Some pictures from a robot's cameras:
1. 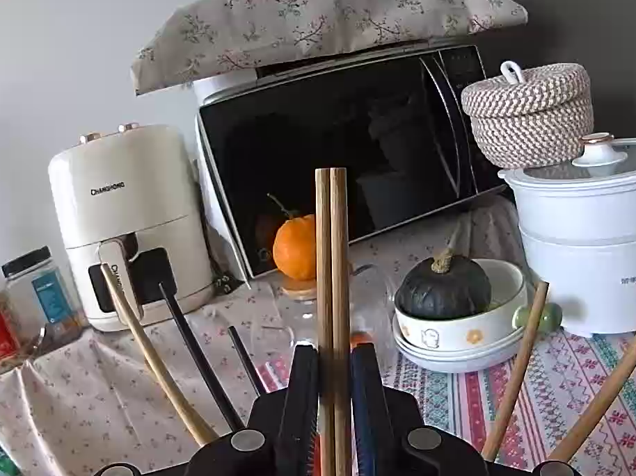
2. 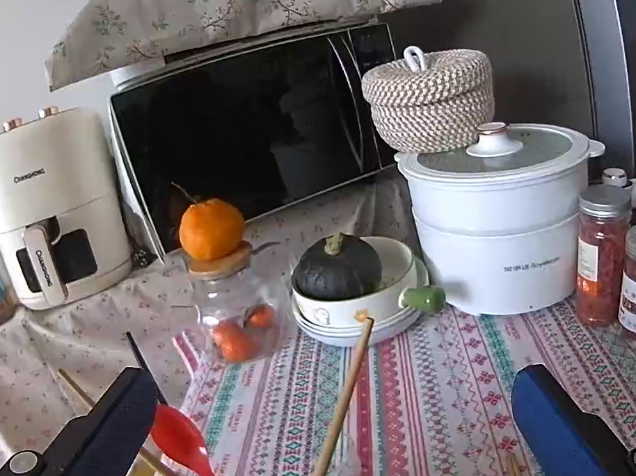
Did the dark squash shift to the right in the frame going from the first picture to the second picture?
no
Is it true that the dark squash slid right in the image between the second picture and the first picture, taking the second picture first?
yes
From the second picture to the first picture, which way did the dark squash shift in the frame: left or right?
right
